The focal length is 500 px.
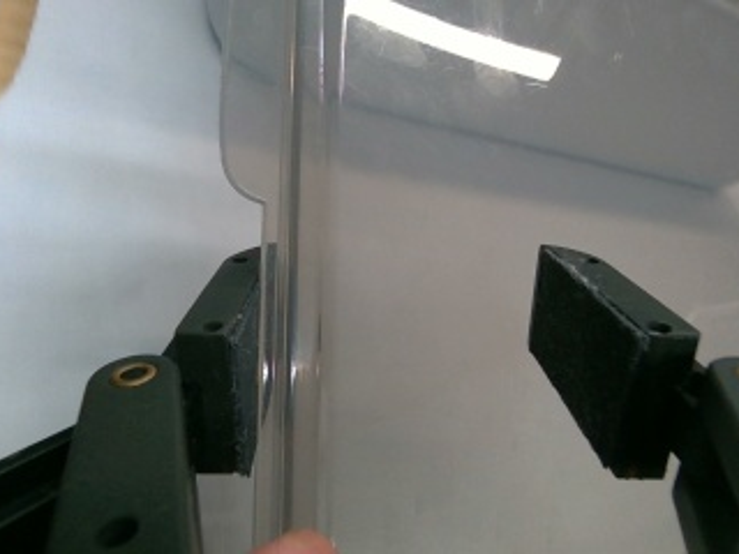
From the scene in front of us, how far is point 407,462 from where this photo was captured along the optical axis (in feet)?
0.41

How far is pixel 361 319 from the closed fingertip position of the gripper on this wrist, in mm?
27

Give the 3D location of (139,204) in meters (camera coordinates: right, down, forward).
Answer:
(-0.059, -0.019, 0.127)

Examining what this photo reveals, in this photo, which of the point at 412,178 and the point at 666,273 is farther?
the point at 666,273

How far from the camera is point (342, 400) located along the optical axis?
0.13 metres

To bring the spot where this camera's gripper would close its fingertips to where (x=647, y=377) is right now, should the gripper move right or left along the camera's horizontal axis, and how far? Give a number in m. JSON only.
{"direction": "right", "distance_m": 0.032}

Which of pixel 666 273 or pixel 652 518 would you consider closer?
pixel 652 518

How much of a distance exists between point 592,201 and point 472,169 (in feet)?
0.21

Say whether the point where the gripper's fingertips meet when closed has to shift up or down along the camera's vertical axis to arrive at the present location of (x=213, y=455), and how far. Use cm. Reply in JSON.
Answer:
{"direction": "down", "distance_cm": 1.9}

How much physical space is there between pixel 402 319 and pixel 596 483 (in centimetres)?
7.1

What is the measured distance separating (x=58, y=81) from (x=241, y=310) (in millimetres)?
105

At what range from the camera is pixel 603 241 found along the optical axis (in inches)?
8.27

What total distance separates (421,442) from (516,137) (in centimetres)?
13.4

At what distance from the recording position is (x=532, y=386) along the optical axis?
0.15m

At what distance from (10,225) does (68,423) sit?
0.05m

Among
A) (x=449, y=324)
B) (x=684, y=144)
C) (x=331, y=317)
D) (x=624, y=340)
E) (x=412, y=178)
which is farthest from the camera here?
(x=684, y=144)

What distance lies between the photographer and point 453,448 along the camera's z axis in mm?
133

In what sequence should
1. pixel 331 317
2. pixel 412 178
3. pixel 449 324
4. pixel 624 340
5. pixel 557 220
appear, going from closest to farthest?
pixel 624 340, pixel 331 317, pixel 449 324, pixel 412 178, pixel 557 220

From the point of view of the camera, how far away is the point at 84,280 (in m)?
0.11

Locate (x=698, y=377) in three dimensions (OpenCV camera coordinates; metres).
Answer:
(0.047, 0.014, 0.072)

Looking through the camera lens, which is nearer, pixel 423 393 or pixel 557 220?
pixel 423 393

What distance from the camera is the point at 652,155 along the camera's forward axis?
23.3 centimetres

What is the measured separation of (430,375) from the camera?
0.14 metres

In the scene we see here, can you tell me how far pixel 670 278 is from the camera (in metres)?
0.22

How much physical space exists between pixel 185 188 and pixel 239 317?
0.07 meters

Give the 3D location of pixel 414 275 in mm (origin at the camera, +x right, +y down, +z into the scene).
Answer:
(14, 0, 155)

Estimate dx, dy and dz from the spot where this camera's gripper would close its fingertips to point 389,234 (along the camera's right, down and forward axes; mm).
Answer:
(-1, -21, 45)
